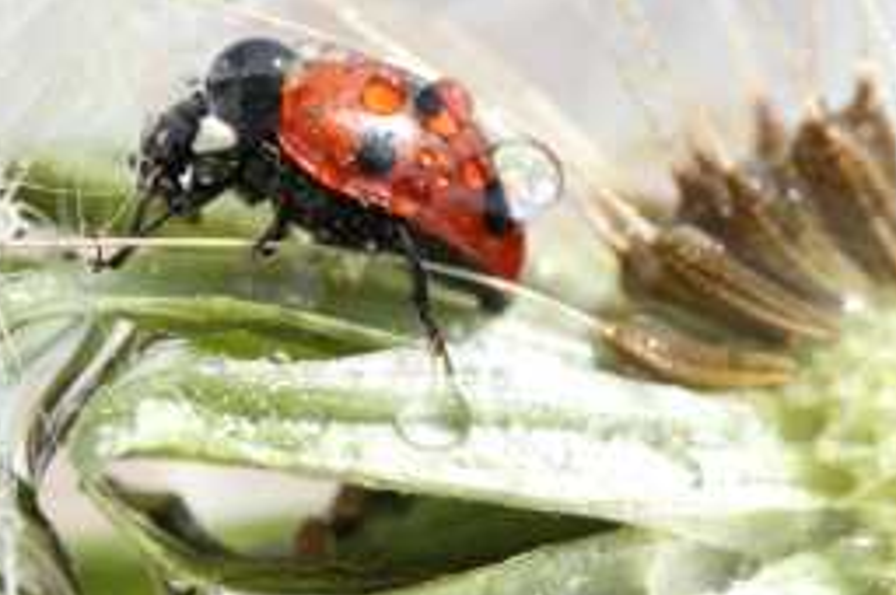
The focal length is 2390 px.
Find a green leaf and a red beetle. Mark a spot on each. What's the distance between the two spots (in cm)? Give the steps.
Green leaf: pixel (495, 456), depth ≈ 3.9 cm
Red beetle: pixel (337, 162), depth ≈ 4.1 cm
Offset in the image plane ≈ 0.5 cm
Depth offset = 4.1 - 3.9 = 0.2 cm
Straight-line distance = sqrt(offset in the image plane^2 + depth offset^2) = sqrt(0.5^2 + 0.2^2) = 0.5 cm
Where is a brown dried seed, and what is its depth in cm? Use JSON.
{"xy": [722, 288], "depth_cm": 4.3}
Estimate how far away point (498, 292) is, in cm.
4.1
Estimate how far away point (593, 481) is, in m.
0.04
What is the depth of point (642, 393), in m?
0.04
